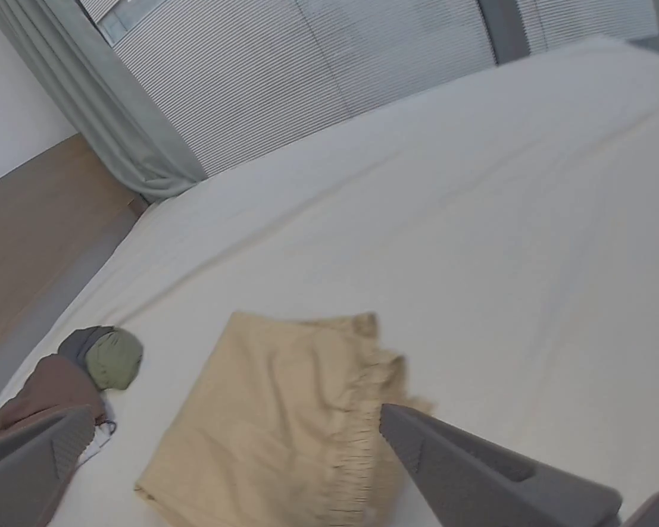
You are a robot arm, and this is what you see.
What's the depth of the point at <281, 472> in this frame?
21.4 centimeters

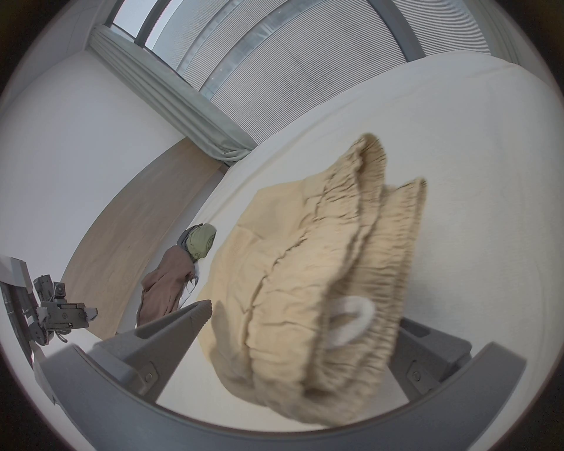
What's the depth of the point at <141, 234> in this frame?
66.3 centimeters

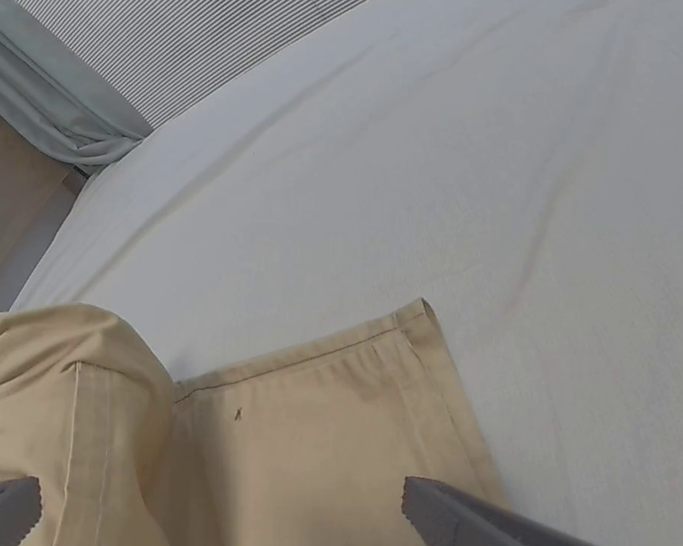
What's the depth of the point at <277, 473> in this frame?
24.4 centimeters

